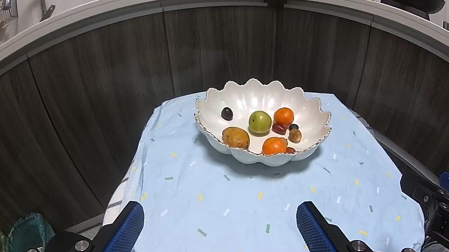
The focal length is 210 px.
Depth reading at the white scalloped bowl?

0.507 m

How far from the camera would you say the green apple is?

0.410 m

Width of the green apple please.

0.047 m

